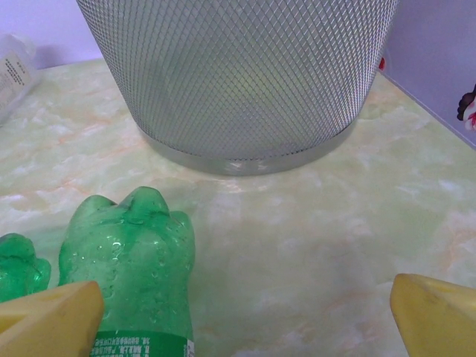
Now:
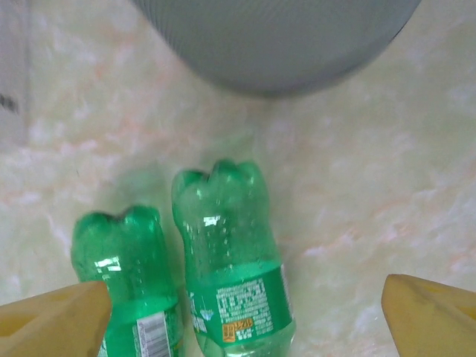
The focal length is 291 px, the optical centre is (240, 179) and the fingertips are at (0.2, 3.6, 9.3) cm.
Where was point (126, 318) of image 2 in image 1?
out of view
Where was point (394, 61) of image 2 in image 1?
[345, 158]
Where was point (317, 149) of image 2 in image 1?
[263, 226]
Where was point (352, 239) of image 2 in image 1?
[301, 341]
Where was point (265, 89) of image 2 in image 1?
[215, 163]
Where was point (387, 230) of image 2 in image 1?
[350, 332]
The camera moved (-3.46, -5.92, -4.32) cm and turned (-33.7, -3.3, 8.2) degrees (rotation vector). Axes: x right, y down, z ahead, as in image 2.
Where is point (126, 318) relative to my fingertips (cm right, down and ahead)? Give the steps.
Same point in image 1: out of view, so can't triangulate
Estimated depth ≈ 16.5 cm
Right of the camera = (x - centre x) × depth / focal length = (126 - 240) × 16.5 / 291 = -6.5 cm
Down from the camera = (y - centre y) × depth / focal length = (318 - 179) × 16.5 / 291 = 7.9 cm
From the fingertips = (right, down, depth) - fingertips = (-6.5, 7.9, 16.5) - (0.2, 3.6, 9.3) = (-6.7, 4.3, 7.2) cm
Between the fingers? no
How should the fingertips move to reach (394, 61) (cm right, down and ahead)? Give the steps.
Same point in image 1: (345, 158)
Lens distortion: small
Corrected for the turn = (345, 158) rotated by (33.7, 3.3, -8.2) degrees = (378, -74)
Parallax in y = -74 - 61 = -135 px
Pixels from centre = -74 - 179 = -253 px
Depth = (focal length × move down - pixels from centre × move ahead) / parallax = (291 × (-5.92) - (-253) × (-4.32)) / (-135) = (-1722.72 - 1092.96) / (-135) = -2815.68 / (-135) = 20.9 cm
Right of the camera ≈ 11.3 cm
Down from the camera ≈ -8.5 cm
From the fingertips = (right, down, depth) - fingertips = (11.3, -8.5, 20.9) - (0.2, 3.6, 9.3) = (11.1, -12.1, 11.6) cm
Between the fingers? no
